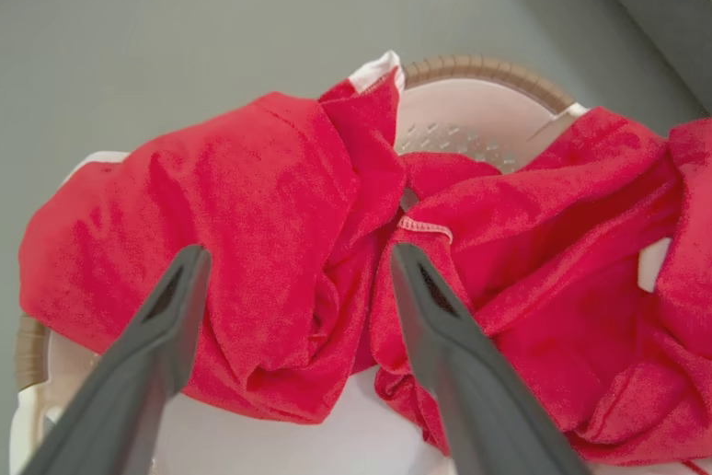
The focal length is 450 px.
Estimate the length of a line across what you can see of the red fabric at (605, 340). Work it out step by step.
Actual size ≈ 14.8 cm
Opposite edges: (562, 136), (632, 463)
Size in pixels = √((632 - 562)² + (463 - 136)²) = 334 px
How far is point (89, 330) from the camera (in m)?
0.19
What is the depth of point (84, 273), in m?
0.19
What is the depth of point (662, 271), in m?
0.18
